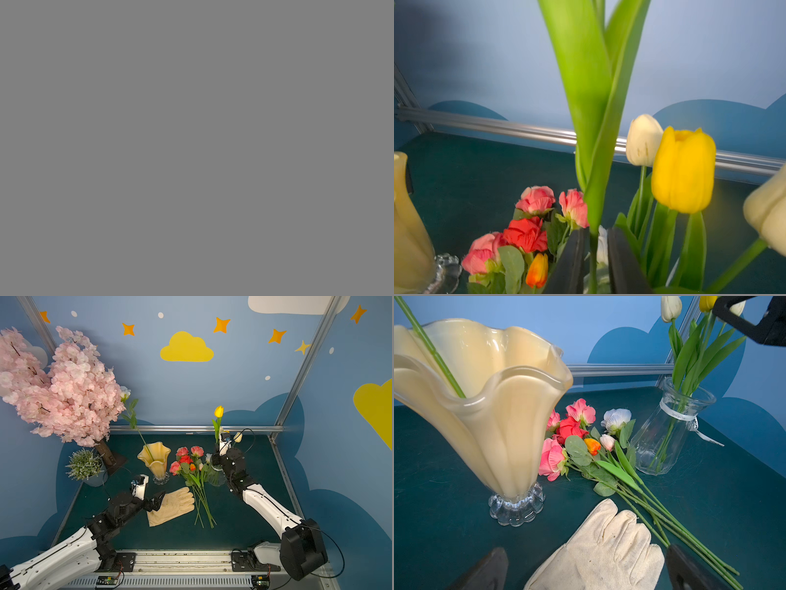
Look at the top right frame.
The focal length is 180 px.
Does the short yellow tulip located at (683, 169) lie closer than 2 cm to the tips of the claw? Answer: No
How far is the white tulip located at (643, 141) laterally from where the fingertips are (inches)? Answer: Estimate: 1.8 in to the right.
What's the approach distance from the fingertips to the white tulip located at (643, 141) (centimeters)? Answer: 8.6 cm from the fingertips.
